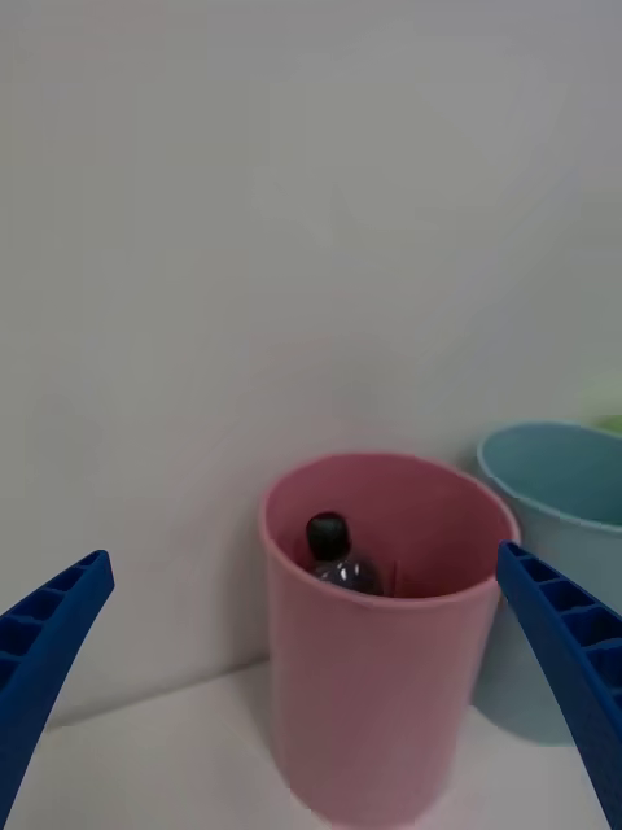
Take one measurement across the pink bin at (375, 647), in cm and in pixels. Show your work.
True size ≈ 26.5 cm
Opposite edges: (305, 806), (408, 455)
Size in pixels = √((408 - 305)² + (806 - 455)²) = 366 px
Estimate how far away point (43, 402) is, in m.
0.322
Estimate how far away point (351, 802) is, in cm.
34.8
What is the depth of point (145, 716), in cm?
42.4
